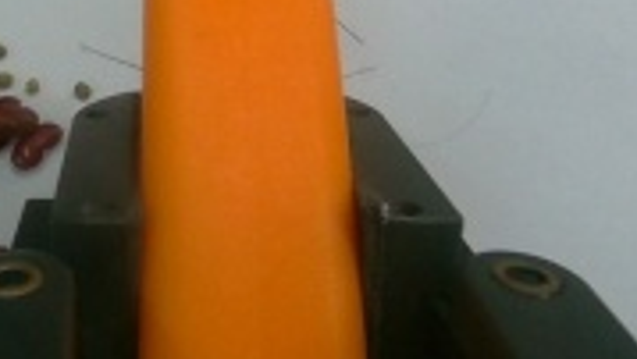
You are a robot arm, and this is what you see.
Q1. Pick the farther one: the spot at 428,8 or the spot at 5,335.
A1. the spot at 428,8

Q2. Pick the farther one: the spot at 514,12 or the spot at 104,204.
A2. the spot at 514,12

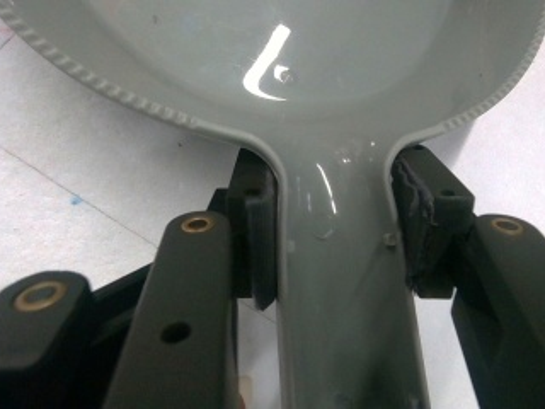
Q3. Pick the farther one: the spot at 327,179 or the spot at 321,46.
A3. the spot at 321,46

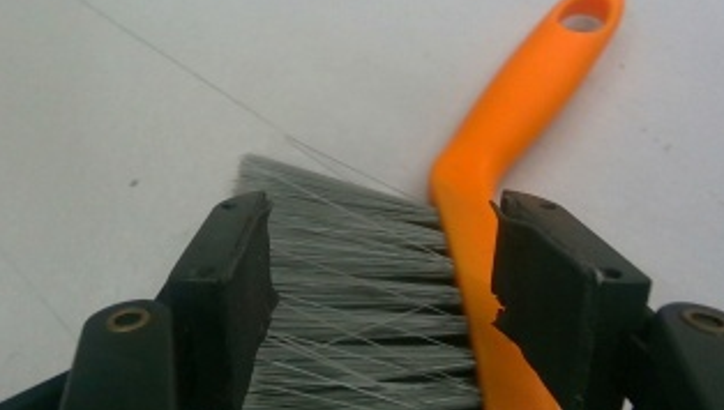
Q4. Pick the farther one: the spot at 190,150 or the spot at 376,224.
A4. the spot at 190,150

